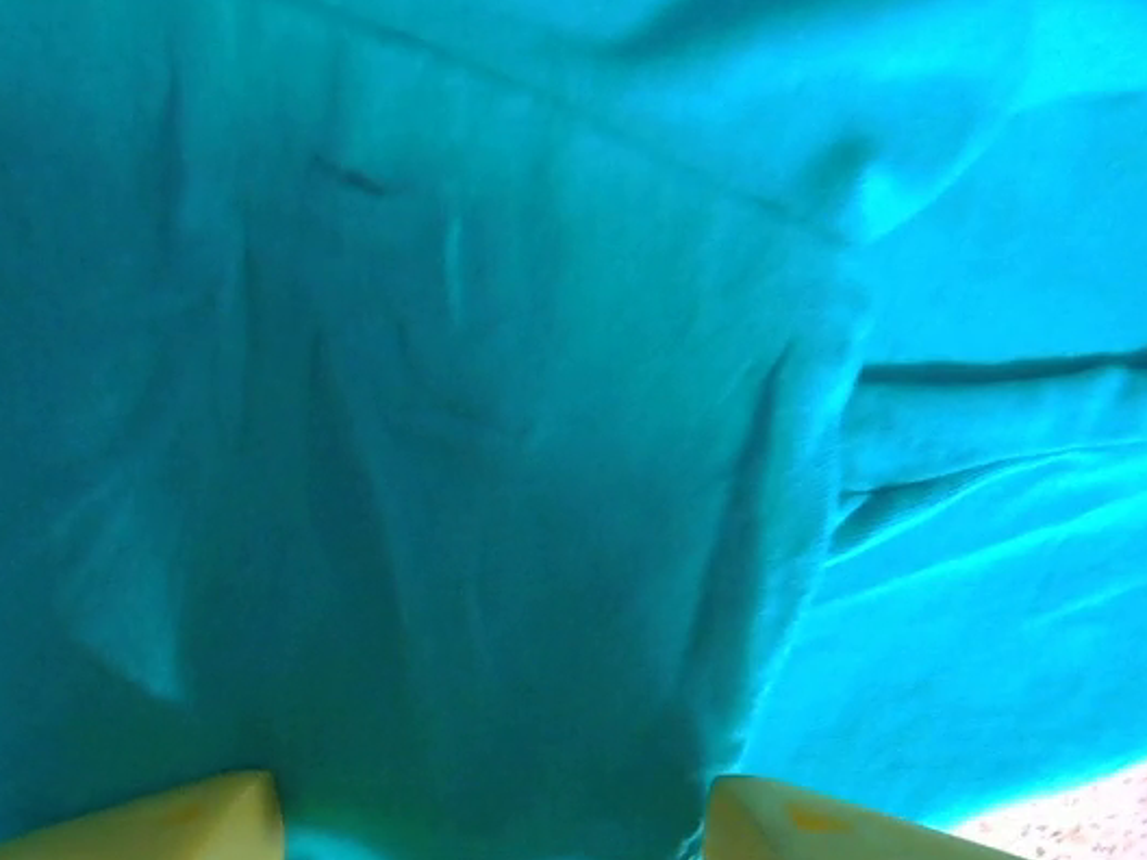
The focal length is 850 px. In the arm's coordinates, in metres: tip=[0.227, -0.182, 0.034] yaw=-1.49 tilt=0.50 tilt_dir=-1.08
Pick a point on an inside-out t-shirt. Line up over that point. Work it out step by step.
Inside-out t-shirt: pixel (500, 489)
Where the gripper would land: (450, 765)
Offset right in the image ~ 0.008 m
Offset up in the image ~ 0.033 m
Image right, in the arm's axes = (cos(yaw), sin(yaw)) = (cos(-1.49), sin(-1.49)) = (0.081, -0.997)
Image up, in the arm's axes = (-sin(yaw), cos(yaw)) = (0.997, 0.081)
Move = offset right * image right + offset up * image up = 0.008 * (0.081, -0.997) + 0.033 * (0.997, 0.081) = (0.034, -0.005) m
Goal = tip + move = (0.227, -0.182) + (0.034, -0.005) = (0.261, -0.187) m
Length of the move = sqrt(0.034**2 + (-0.005)**2) = 0.034 m
Lined up to begin with (within 0.02 m)? 0.034 >= 0.02, so no
